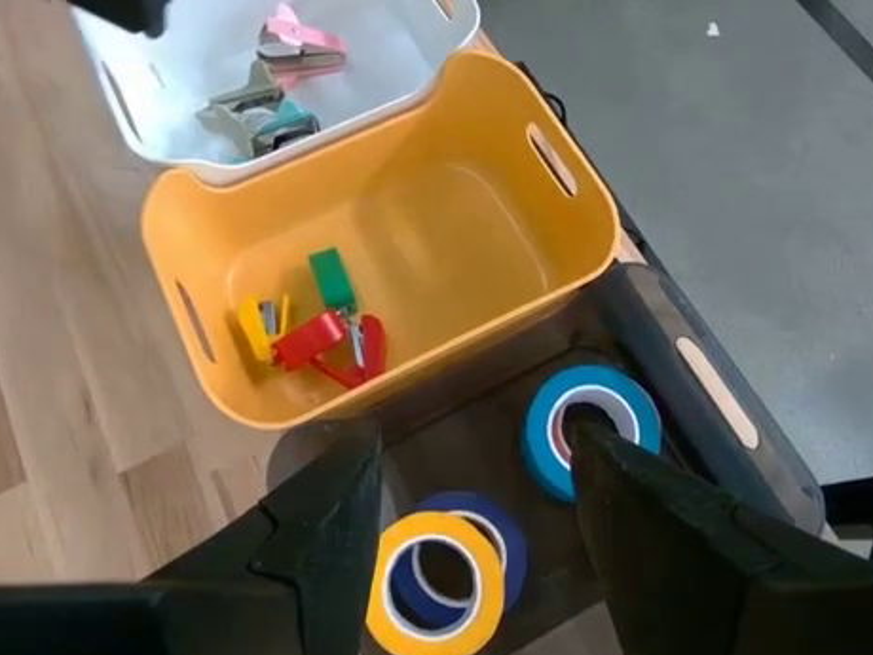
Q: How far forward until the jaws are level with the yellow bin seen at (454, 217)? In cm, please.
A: about 27.7 centimetres
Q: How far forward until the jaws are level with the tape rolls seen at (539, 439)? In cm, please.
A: about 14.8 centimetres
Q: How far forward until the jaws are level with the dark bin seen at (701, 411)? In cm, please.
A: about 16.5 centimetres
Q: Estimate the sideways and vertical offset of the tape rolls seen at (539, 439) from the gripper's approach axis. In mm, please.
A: right by 40 millimetres, then down by 84 millimetres
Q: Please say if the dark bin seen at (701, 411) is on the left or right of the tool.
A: right
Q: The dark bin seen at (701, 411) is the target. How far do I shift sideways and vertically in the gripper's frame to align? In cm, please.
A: right by 12.0 centimetres, then down by 7.8 centimetres
